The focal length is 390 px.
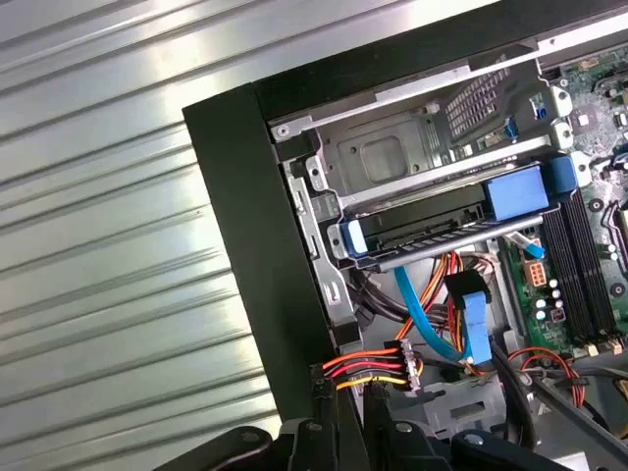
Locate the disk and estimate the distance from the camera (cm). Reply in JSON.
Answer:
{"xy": [426, 227], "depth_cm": 19.7}

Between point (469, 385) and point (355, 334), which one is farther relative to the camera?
point (469, 385)

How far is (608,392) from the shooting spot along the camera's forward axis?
34.3cm

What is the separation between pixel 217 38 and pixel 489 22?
256mm

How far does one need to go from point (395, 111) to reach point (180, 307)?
0.264 m

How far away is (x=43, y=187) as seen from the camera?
362 millimetres

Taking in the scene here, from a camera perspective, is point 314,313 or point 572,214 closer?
point 314,313

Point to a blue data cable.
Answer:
(422, 314)

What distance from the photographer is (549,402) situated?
0.950 ft

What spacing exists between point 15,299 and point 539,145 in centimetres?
45.0

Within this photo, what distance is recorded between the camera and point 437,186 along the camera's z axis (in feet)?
0.649

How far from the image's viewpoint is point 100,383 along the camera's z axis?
0.371 meters

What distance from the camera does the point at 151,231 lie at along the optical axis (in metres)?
0.360

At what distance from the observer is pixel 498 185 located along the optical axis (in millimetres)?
189

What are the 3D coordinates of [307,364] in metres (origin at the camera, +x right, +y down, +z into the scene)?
(-0.003, 0.059, 0.184)

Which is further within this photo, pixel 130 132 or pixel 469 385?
pixel 130 132

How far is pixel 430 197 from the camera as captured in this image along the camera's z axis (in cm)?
19.6

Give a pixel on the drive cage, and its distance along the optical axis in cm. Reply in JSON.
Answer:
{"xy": [392, 156], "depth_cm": 34.3}

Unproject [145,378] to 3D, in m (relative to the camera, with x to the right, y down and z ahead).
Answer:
(-0.161, 0.132, 0.369)

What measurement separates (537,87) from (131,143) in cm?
32.5
